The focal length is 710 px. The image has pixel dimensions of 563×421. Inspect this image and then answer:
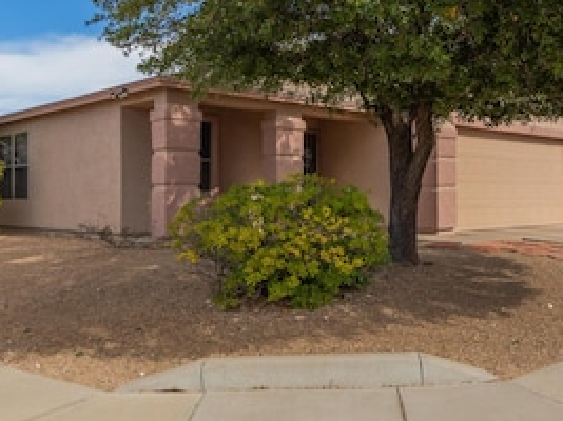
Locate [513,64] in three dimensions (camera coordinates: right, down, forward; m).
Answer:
(2.13, -1.34, 6.26)

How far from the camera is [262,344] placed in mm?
6342

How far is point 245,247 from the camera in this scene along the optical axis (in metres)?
6.74

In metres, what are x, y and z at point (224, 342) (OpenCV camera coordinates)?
(-0.48, 1.16, 6.45)

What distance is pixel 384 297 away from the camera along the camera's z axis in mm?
7588

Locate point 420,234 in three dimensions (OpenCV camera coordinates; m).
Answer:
(3.02, 0.51, 15.11)

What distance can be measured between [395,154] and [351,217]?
2.39 metres

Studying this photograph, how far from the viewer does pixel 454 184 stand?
15.8m

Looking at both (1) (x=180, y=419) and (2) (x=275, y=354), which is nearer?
(1) (x=180, y=419)

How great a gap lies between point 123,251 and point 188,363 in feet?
20.7

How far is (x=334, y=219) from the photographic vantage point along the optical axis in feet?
22.6

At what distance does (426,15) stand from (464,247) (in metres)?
6.88

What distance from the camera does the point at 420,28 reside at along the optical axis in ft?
20.3

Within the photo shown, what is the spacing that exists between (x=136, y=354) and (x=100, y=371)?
1.29ft

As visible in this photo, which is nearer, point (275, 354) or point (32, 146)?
point (275, 354)

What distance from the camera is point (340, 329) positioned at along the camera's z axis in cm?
662

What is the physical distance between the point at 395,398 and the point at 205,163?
12041 millimetres

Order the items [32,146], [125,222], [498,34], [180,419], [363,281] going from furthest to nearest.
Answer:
[32,146]
[125,222]
[363,281]
[498,34]
[180,419]

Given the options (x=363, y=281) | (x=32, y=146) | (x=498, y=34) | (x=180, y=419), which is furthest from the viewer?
(x=32, y=146)

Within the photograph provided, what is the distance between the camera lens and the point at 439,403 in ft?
16.3

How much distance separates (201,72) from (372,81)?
2.16 metres

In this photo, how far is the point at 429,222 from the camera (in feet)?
50.9

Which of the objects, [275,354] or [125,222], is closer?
[275,354]
